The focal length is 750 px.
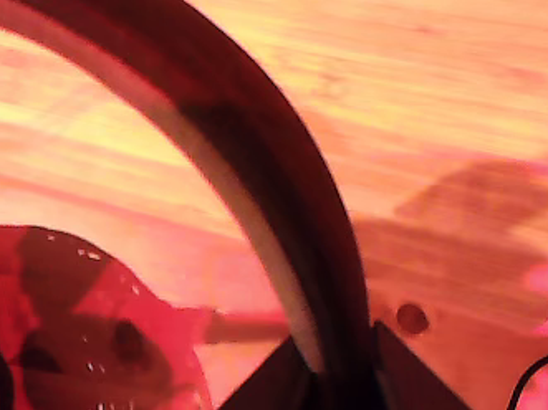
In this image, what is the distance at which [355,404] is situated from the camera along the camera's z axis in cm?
11.3

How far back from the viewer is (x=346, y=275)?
0.367 feet

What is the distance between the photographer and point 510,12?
23.7cm

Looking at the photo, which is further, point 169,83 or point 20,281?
point 20,281

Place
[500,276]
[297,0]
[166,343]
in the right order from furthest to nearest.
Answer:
1. [166,343]
2. [297,0]
3. [500,276]

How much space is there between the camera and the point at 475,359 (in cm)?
35.0

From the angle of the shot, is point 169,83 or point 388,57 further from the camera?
point 388,57

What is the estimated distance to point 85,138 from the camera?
0.928 ft

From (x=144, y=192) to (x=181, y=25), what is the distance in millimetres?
167

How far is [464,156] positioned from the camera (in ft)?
0.764

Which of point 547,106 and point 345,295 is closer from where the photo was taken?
point 345,295

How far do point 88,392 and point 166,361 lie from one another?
0.049 m

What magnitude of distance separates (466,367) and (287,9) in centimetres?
19.0

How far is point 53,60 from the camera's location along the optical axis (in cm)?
29.5

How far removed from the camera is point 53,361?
1.373 ft

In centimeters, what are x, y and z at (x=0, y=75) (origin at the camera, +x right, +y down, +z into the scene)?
(-10.6, -5.1, 30.2)

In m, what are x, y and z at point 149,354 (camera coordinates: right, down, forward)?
(-0.064, 0.078, 0.401)

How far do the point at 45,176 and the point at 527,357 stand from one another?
0.224 m

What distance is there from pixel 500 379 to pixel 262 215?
274 millimetres

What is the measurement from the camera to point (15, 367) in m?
0.426

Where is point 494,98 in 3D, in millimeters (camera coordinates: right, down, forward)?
(70, -34, 233)

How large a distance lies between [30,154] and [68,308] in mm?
144

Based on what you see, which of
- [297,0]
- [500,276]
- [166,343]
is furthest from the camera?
[166,343]
